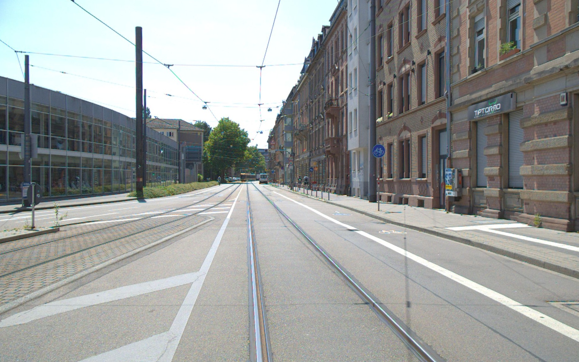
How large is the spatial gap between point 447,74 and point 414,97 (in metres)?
4.49

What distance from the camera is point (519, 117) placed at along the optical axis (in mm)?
15788

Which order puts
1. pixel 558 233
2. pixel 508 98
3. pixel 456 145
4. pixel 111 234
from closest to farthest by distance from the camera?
pixel 558 233
pixel 111 234
pixel 508 98
pixel 456 145

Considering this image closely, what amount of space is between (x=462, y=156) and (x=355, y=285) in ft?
44.0

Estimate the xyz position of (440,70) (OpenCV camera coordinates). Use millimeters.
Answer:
(6646, -4604, 21956)

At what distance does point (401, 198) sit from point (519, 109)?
1191 cm

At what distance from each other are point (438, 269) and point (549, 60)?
8125 millimetres

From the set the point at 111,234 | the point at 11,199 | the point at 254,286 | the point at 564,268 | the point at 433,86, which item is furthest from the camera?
the point at 11,199

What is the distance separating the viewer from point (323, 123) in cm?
5401

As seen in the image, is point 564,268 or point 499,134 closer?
point 564,268

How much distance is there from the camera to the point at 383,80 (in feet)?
99.7

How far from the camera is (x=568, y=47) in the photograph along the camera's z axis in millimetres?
12607

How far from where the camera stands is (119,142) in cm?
4651

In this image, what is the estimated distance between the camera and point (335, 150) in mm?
44887

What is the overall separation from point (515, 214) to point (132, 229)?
463 inches

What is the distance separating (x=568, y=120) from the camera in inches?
501

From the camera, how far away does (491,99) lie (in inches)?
656

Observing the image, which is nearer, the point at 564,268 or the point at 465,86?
the point at 564,268

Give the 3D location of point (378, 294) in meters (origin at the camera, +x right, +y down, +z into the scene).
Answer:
(1.17, 1.42, 6.60)

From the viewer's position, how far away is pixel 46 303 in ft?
19.8

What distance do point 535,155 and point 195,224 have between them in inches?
414

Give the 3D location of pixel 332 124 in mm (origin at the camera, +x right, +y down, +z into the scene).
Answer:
(4103, -5208, 47977)

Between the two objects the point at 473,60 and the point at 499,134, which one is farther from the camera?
the point at 473,60
